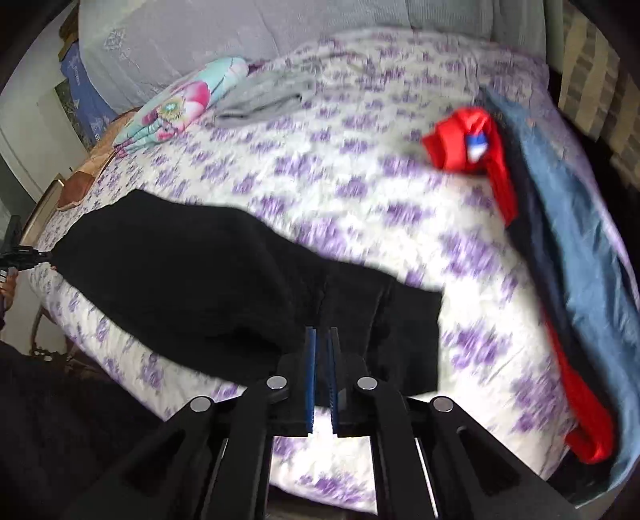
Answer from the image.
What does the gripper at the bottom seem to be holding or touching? Apparently the black garment's edge
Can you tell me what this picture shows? A black gripper reaches over a bed with a purple floral sheet, where a black garment is spread out and other clothes, including red and blue ones, lie around it.
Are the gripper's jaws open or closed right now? The gripper's jaws look nearly closed, with only a narrow gap between the tips.
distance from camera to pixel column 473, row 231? around 23.0 centimeters
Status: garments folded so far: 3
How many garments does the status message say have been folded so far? 3 garments
